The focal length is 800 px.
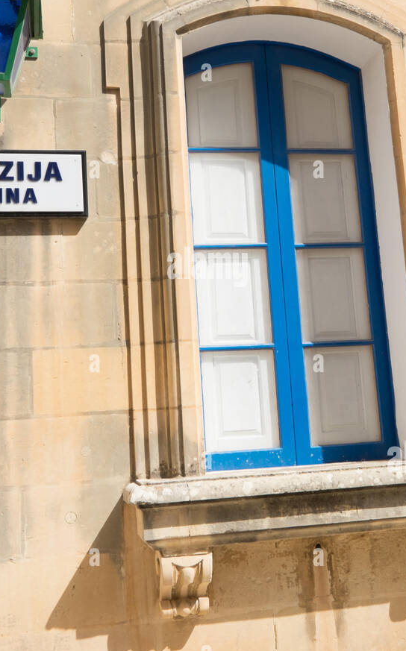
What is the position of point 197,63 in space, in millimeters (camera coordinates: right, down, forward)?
(-37, -1741, 5228)

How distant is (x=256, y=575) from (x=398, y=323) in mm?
1775

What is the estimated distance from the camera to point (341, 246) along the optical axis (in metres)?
5.20

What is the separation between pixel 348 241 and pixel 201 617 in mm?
2503

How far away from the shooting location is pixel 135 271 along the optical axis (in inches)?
182

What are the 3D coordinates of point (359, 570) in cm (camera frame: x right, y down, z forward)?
(91, 143, 470)

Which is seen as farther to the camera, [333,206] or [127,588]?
[333,206]

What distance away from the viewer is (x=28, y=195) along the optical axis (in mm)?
4560

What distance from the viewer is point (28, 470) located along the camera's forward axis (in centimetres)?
441

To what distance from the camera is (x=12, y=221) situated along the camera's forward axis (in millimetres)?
4557

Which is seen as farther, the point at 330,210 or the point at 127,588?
the point at 330,210

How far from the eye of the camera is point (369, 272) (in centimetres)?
521

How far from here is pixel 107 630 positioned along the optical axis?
4371 millimetres

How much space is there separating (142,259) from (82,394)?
33.2 inches

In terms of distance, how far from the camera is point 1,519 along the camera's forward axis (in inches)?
171

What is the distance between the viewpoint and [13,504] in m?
4.36

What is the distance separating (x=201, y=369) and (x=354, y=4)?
2589 mm

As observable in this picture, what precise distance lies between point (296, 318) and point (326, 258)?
477 millimetres

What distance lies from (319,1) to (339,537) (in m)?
3.34

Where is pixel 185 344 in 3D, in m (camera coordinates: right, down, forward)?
(-0.10, 0.11, 4.52)

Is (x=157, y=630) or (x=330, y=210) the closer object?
(x=157, y=630)
